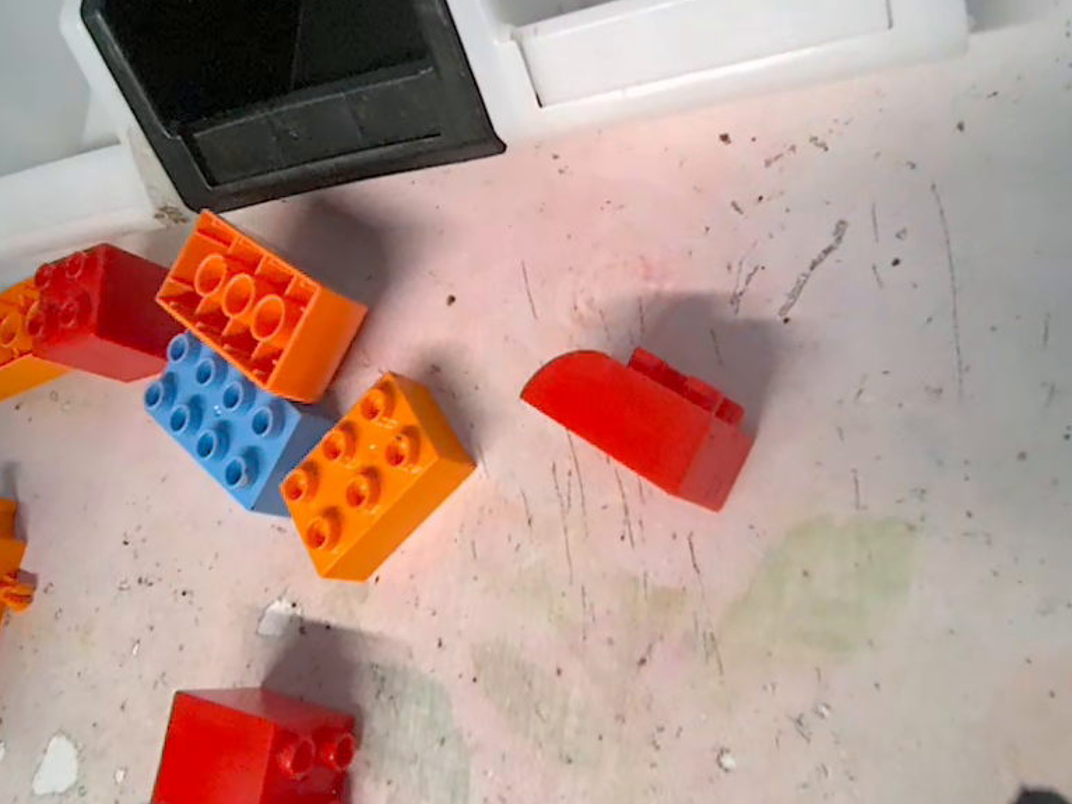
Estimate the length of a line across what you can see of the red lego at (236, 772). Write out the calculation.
Physical size ~ 4.9 cm
Edges: (162, 756), (342, 796)
Size in the image = sqrt((342 - 162)**2 + (796 - 756)**2) = 184 px
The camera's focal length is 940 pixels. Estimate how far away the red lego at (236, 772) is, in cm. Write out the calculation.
Depth = focal length * physical size / size in the image = 940 * 4.9 / 184 = 25.0 cm
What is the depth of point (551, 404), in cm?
23.1
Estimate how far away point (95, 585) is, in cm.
33.3
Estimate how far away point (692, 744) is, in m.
0.225
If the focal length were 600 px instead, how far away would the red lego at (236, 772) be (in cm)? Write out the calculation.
Depth = focal length * physical size / size in the image = 600 * 4.9 / 184 = 16.0 cm
